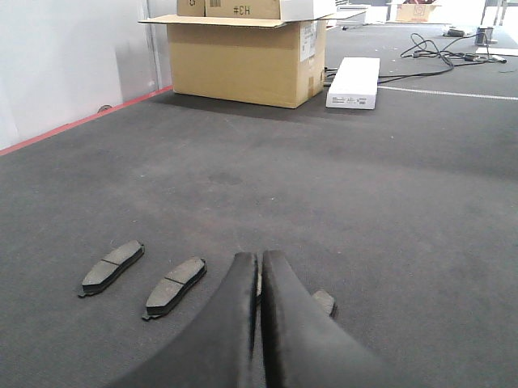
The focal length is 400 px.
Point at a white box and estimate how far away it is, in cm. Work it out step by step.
Pixel: (353, 89)
Endpoints: (333, 81), (376, 84)
Size in the image = √((376 - 333)² + (84 - 81)²) = 43 px
True size ≈ 13.6 cm
Depth = focal length · true size / size in the image = 400 · 13.6 / 43 = 126.5 cm
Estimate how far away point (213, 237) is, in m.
0.610
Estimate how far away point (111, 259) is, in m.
0.549
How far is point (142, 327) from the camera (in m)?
0.457
